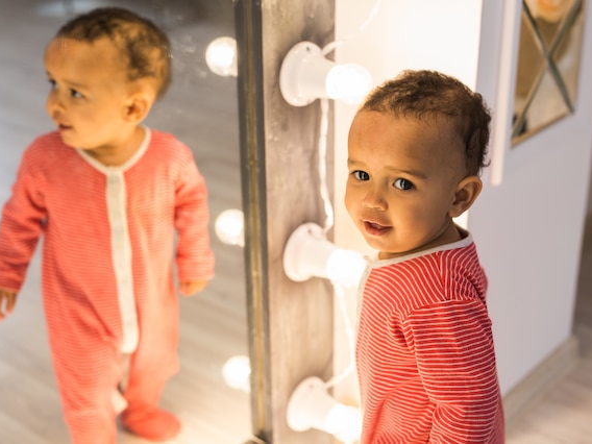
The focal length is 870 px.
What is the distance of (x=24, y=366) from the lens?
1.20 meters

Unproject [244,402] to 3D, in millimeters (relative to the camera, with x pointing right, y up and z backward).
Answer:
(-96, -338, -1621)

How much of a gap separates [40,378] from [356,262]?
0.55 metres

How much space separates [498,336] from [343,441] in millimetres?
399

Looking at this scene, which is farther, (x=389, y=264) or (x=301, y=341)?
(x=301, y=341)

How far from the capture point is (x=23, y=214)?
1145 millimetres

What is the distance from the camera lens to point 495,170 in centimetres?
155

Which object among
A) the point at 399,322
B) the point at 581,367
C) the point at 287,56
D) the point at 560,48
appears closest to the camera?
the point at 399,322

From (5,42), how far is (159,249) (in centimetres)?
39

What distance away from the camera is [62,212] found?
118 centimetres

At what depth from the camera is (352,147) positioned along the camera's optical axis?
1.13 metres

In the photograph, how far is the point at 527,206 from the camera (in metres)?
1.74

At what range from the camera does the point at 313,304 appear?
162 centimetres

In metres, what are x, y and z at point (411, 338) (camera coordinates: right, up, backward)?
(0.15, -0.15, -1.12)

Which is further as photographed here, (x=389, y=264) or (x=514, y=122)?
(x=514, y=122)

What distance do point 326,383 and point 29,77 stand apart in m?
0.89

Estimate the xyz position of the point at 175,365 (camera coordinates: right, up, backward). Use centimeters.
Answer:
(-20, -23, -141)

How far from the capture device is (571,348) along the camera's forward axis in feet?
6.94

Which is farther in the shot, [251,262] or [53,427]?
[251,262]

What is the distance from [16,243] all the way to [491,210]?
2.84 feet

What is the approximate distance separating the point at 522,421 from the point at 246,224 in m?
0.87

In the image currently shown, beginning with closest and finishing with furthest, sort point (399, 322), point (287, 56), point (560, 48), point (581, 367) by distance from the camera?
1. point (399, 322)
2. point (287, 56)
3. point (560, 48)
4. point (581, 367)

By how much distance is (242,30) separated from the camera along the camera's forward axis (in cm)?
134
